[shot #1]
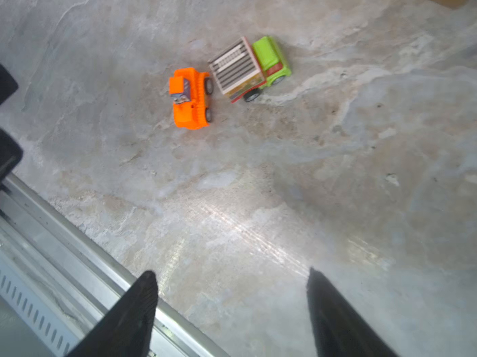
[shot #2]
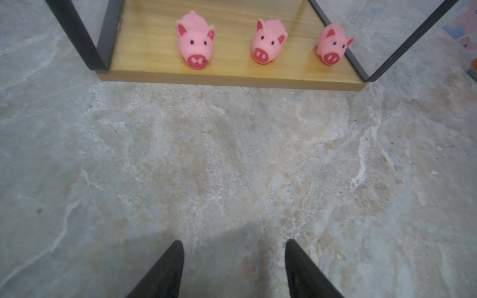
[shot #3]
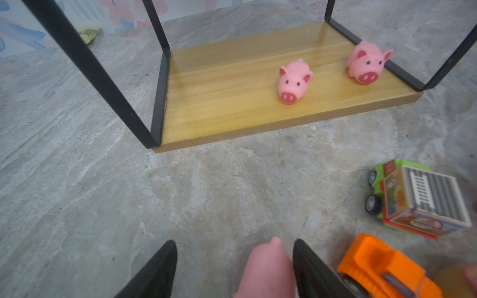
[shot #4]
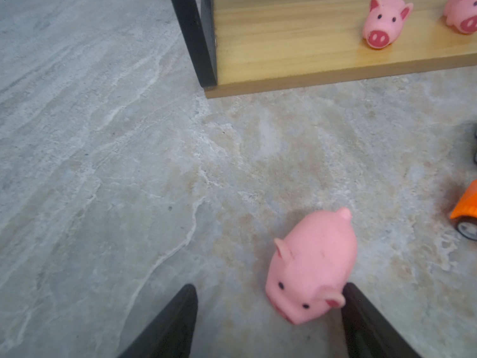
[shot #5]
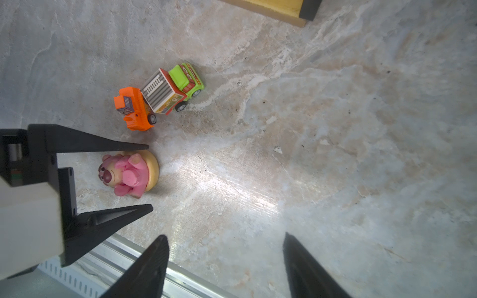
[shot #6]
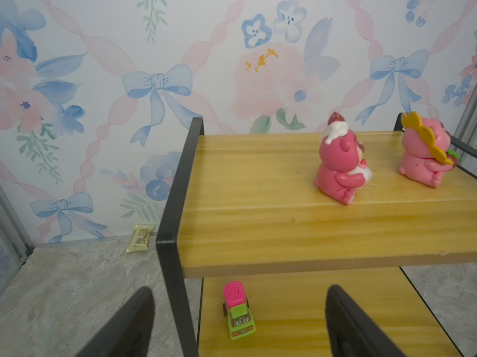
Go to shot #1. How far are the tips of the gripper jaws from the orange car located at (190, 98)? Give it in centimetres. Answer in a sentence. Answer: The fingertips are 12.5 cm from the orange car located at (190, 98).
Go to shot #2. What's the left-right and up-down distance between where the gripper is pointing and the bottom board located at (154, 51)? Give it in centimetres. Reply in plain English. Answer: 7.4 cm to the left and 9.6 cm up in the gripper's frame.
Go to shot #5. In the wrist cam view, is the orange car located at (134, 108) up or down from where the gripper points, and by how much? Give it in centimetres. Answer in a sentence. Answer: Moving 4.3 cm up aligns it.
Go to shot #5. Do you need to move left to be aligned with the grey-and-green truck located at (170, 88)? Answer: Yes.
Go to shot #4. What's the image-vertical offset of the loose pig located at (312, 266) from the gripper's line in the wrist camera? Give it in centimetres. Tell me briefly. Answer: Estimate: 1.7 cm up.
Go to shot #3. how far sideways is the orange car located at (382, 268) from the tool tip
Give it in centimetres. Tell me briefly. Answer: 7.5 cm to the right, approximately.
